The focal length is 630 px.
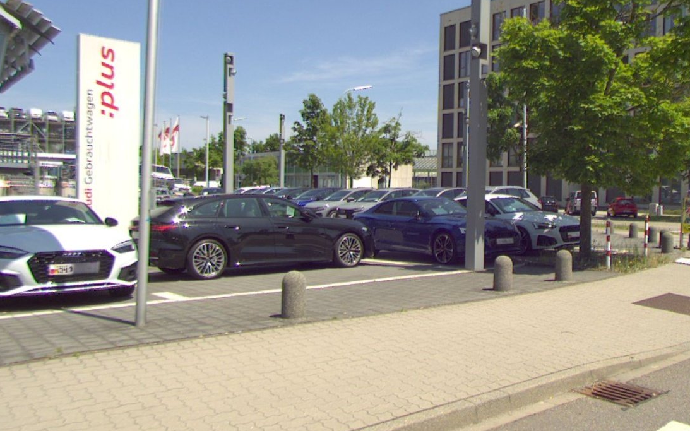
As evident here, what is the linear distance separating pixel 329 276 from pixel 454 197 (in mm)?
4896

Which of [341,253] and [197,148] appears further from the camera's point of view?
[197,148]

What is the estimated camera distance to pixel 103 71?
42.1 ft

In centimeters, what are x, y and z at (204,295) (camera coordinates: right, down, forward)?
(-186, 103, 861)

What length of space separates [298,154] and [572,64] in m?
43.4

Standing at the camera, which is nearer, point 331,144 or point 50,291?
point 50,291

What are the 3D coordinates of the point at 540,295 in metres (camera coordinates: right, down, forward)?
(2.56, 1.01, 8.03)

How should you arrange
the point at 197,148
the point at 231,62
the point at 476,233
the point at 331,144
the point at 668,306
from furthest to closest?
the point at 197,148
the point at 331,144
the point at 231,62
the point at 476,233
the point at 668,306

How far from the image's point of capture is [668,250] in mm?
13661

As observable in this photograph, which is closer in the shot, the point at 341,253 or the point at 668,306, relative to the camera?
the point at 668,306

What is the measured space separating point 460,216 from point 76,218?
6988 mm

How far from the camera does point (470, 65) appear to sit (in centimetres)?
1124

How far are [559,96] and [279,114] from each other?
29.2 meters

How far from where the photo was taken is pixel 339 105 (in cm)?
3648

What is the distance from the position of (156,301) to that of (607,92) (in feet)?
28.4

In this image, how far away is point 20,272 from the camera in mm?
7587

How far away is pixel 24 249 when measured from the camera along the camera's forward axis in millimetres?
7658

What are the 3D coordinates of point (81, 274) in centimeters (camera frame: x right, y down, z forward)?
(-324, 70, 813)

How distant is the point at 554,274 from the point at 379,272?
2990 millimetres

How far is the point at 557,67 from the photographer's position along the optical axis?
10.5 metres

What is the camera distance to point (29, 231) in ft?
26.6

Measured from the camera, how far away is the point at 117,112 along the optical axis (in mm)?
12999

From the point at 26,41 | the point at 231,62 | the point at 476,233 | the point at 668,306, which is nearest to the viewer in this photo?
the point at 668,306
